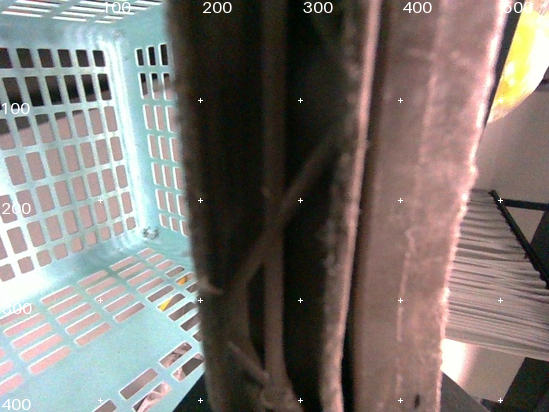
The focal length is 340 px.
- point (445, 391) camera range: 5.9 cm
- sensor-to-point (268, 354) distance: 6.2 cm
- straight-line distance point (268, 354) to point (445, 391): 3.2 cm
